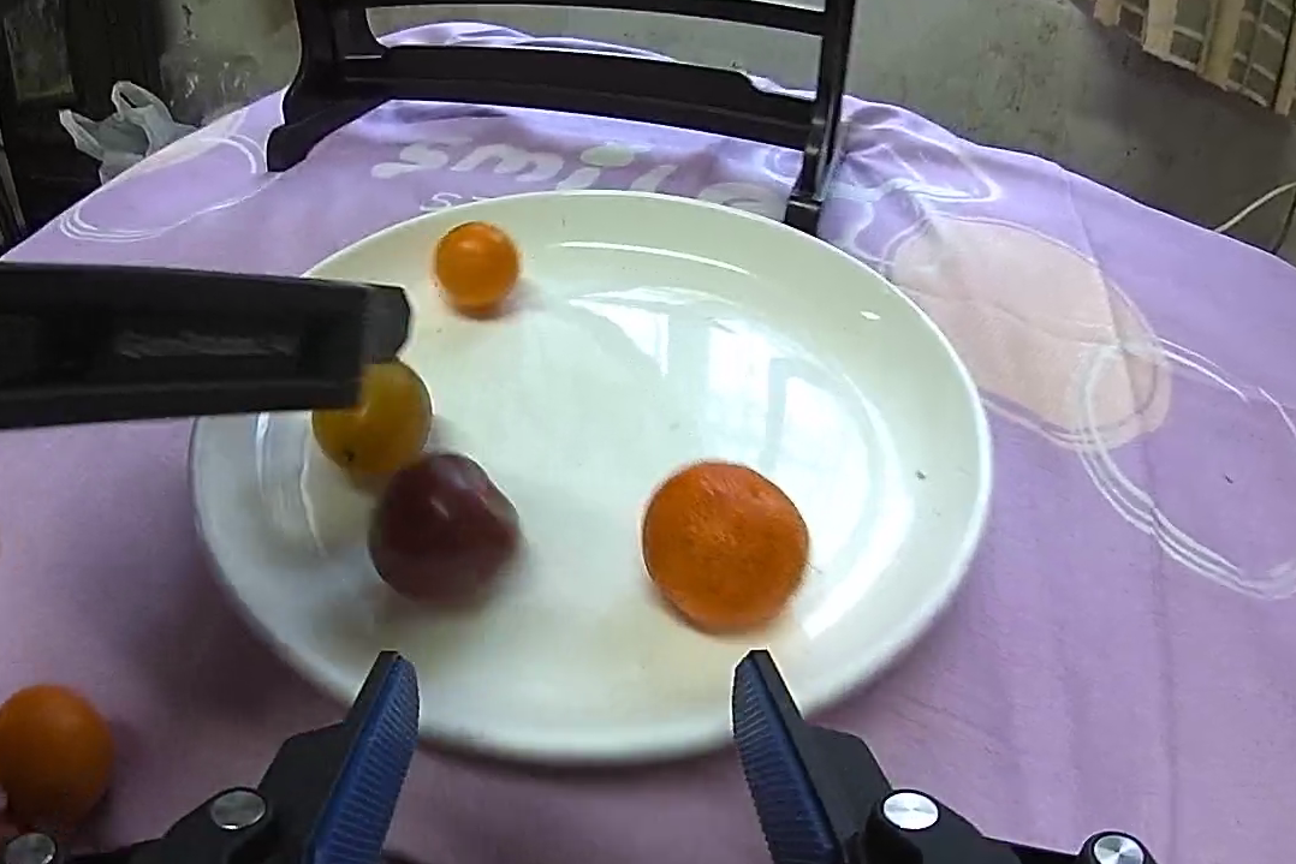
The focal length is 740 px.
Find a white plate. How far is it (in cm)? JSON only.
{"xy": [874, 334], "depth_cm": 25.8}
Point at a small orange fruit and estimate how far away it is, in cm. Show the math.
Pixel: (475, 264)
Edge pixels: (432, 270), (521, 270)
Size in the image = 521 - 432 = 89 px
Physical size ≈ 3.5 cm
Depth = focal length * physical size / size in the image = 740 * 3.5 / 89 = 29.1 cm
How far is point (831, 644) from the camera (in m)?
0.173
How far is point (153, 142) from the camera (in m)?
0.921
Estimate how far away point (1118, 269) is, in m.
0.316
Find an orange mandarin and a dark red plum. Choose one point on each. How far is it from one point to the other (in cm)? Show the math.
Orange mandarin: pixel (726, 547), depth ≈ 17.4 cm
Dark red plum: pixel (445, 525), depth ≈ 18.2 cm
Difference in the image plane ≈ 6.8 cm
Depth difference = 18.2 - 17.4 = 0.8 cm
Distance = sqrt(difference in the image plane^2 + depth difference^2) = sqrt(6.8^2 + 0.8^2) = 6.8 cm
